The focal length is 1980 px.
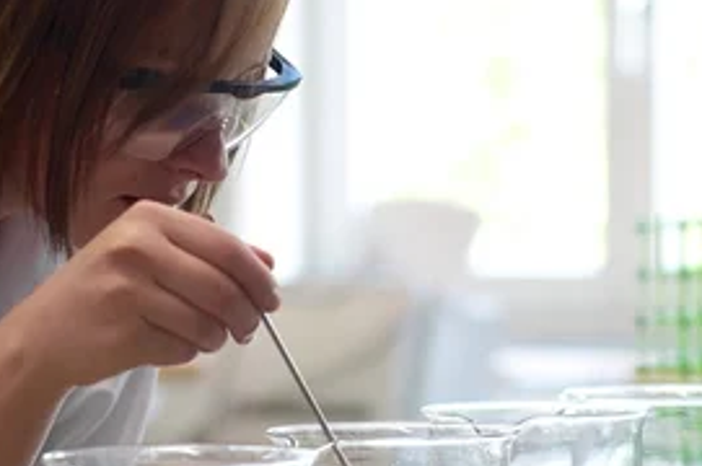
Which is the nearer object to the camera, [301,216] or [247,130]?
[247,130]

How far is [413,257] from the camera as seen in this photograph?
397 centimetres

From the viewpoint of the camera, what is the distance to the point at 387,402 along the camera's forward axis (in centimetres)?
353

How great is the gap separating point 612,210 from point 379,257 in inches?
19.2

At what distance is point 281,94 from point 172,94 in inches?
2.3

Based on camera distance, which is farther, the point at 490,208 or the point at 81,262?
the point at 490,208

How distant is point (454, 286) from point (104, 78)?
2898 mm

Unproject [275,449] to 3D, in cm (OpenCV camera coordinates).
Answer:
(-3, 9, 78)

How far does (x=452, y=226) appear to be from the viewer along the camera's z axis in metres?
3.94

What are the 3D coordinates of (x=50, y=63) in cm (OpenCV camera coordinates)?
(-17, -9, 111)

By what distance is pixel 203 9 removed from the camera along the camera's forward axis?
1109 mm

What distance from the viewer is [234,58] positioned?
3.64 ft

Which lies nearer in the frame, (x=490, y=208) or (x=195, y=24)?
(x=195, y=24)

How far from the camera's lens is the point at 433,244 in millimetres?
3956

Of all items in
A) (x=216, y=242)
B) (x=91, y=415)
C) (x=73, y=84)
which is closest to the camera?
(x=216, y=242)

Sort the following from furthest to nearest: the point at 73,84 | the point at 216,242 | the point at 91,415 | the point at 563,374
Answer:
the point at 563,374
the point at 91,415
the point at 73,84
the point at 216,242

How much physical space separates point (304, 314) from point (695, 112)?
0.93 m

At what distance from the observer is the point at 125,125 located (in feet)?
3.59

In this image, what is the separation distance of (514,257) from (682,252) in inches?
92.9

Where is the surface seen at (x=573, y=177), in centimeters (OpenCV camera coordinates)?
(46, -12, 411)

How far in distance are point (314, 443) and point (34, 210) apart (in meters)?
0.31

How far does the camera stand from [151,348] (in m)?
0.88

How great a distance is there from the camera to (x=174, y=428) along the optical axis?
11.9 feet
